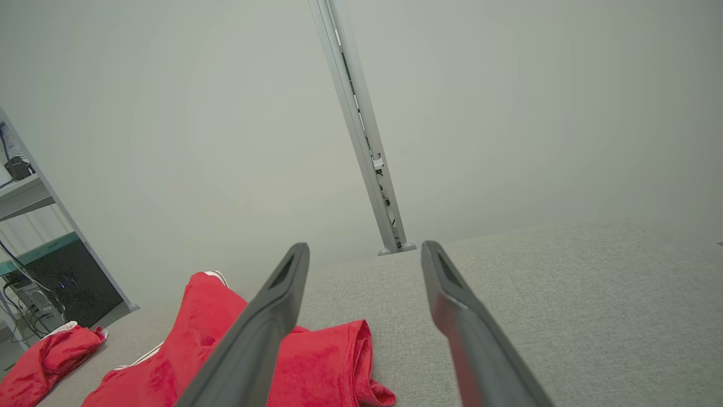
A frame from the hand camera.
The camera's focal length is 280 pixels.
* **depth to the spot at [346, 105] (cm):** 65
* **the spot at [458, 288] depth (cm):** 8
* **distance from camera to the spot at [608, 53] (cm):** 54
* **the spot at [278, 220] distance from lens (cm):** 78
